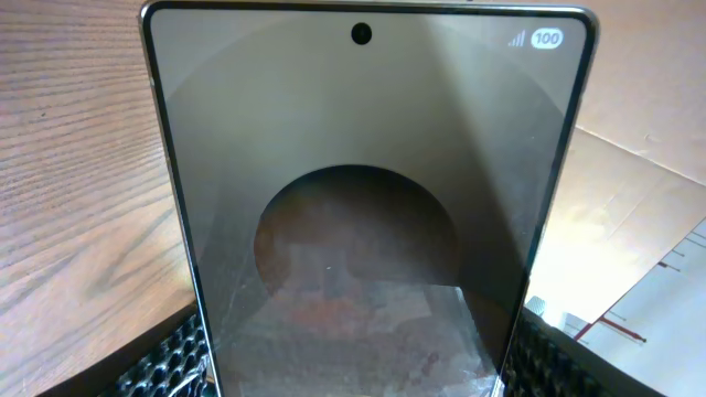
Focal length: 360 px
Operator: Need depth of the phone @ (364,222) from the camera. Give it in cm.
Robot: Approx. 7.8 centimetres
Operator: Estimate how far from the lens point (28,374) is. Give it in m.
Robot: Approx. 0.223 metres
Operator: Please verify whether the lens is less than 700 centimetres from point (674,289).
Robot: Yes
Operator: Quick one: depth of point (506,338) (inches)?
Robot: Approx. 3.4 inches
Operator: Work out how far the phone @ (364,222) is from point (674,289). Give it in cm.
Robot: Approx. 412.3 centimetres
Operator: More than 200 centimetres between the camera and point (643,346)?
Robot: Yes
